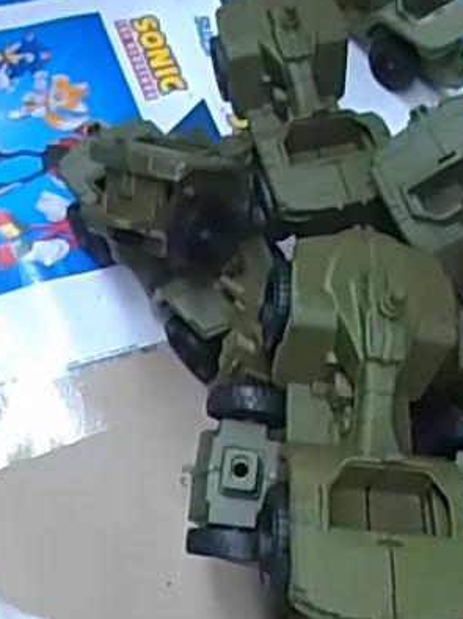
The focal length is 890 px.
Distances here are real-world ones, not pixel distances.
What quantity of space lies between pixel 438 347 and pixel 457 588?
106mm

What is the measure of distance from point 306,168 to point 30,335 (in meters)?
0.22

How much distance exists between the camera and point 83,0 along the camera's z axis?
0.75 metres

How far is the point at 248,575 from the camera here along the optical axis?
51.6cm

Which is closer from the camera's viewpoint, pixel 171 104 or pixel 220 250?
pixel 220 250

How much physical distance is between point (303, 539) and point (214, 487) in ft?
0.30

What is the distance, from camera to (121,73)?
72.4 centimetres

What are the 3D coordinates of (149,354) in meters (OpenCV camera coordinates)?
(-0.054, 0.029, 0.595)

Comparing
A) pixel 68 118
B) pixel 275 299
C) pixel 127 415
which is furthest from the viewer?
pixel 68 118

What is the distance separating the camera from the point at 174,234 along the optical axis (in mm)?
514

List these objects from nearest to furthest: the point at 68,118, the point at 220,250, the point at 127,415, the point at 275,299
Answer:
the point at 275,299, the point at 220,250, the point at 127,415, the point at 68,118

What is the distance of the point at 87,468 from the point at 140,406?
0.05 m

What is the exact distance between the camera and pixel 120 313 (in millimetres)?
605

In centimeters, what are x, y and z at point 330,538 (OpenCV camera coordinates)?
(3.9, 8.9, 35.7)

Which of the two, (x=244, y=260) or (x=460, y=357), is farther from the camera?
(x=244, y=260)

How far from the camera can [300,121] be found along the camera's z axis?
50.4cm

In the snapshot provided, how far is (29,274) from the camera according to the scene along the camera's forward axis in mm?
616

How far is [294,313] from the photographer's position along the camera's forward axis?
40.1 centimetres

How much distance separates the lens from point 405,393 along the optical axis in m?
0.44

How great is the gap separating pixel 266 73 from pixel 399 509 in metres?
0.28

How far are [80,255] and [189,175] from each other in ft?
0.49

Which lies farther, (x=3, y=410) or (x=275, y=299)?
(x=3, y=410)

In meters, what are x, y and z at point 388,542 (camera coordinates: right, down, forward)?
(0.062, 0.092, 0.360)
